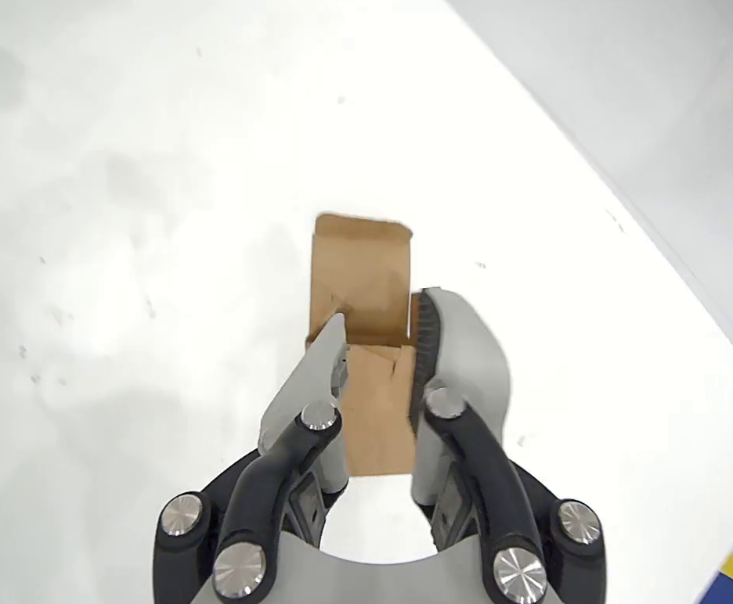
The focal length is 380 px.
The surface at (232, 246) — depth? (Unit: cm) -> 29.3
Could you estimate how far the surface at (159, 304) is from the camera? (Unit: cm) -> 28.3
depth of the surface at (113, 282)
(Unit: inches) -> 11.0
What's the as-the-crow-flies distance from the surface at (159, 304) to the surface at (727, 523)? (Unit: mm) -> 601
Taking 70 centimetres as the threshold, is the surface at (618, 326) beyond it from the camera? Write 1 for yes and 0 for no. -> 0
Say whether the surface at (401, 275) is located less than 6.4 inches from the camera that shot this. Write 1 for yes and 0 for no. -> 0
